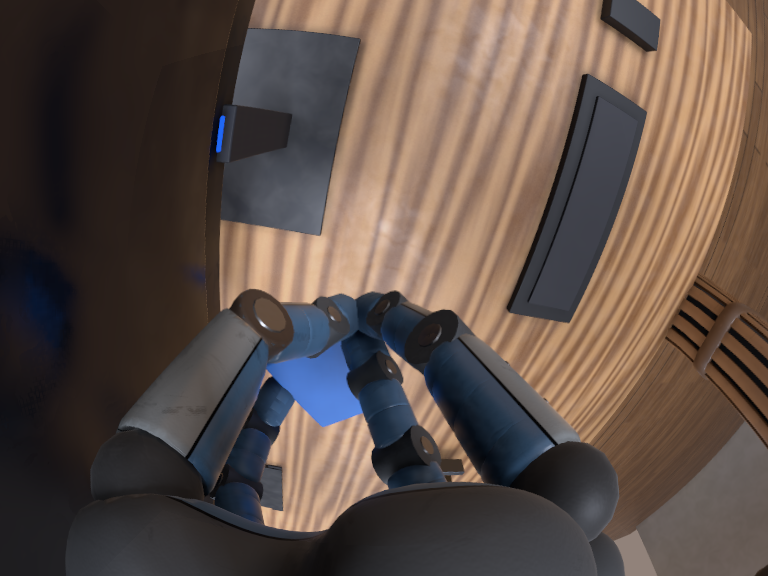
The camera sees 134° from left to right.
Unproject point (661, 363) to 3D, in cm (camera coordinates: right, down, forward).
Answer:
(207.1, 56.3, 178.6)

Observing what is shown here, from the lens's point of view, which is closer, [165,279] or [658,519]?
[165,279]

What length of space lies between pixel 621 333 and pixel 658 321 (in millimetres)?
136

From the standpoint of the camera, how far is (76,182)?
0.09m

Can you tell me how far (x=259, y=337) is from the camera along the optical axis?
3.35 inches

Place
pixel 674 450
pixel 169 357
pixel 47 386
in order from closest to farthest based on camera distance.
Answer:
pixel 47 386, pixel 169 357, pixel 674 450

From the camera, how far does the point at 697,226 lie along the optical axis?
1.666 ft

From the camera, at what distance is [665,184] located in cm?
46.6

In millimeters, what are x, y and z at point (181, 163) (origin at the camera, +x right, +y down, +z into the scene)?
(-129, -79, 171)

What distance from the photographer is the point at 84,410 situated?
103 mm

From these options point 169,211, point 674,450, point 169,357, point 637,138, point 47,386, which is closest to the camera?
point 47,386

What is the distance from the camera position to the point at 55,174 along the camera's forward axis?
72 millimetres

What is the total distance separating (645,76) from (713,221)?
1.382 ft

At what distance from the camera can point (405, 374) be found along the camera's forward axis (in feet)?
2.09

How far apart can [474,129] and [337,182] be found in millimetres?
218

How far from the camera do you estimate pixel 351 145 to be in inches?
17.26

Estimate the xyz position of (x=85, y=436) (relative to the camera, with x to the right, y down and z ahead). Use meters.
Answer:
(-0.146, 0.073, 0.101)

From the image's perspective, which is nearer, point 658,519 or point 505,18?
point 505,18

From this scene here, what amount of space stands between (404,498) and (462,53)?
20.12 inches

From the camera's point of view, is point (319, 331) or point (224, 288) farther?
point (224, 288)

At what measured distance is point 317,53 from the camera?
0.36 meters

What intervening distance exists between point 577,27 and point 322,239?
55.7cm
